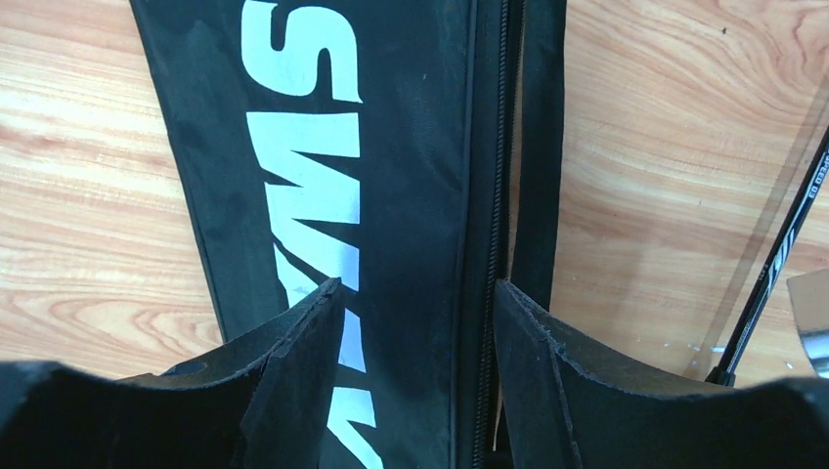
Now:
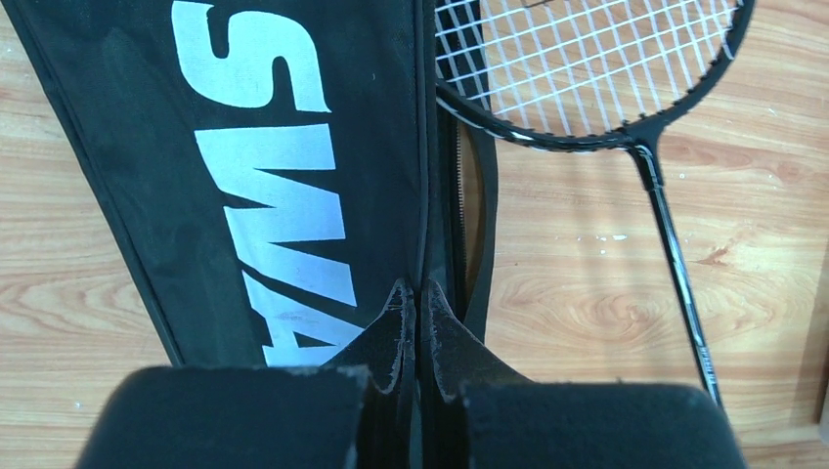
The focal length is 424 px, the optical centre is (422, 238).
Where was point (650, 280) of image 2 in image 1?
hidden
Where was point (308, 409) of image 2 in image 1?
on the gripper
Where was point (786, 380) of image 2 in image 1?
out of view
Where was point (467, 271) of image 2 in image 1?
hidden
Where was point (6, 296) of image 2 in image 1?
[138, 317]
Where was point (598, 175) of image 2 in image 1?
[699, 278]
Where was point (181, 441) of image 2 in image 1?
on the gripper
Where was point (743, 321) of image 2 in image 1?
out of view
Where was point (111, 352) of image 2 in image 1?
hidden
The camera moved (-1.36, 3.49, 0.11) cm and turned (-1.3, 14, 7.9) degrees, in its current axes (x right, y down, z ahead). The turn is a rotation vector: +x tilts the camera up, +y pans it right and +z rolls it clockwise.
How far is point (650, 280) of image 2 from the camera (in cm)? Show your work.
In image 1: hidden, so can't triangulate
Depth by eye ≈ 25.4 cm
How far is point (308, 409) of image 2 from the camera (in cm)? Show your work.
In image 1: it moves with the camera, so can't triangulate
Depth by eye ≈ 3.1 cm
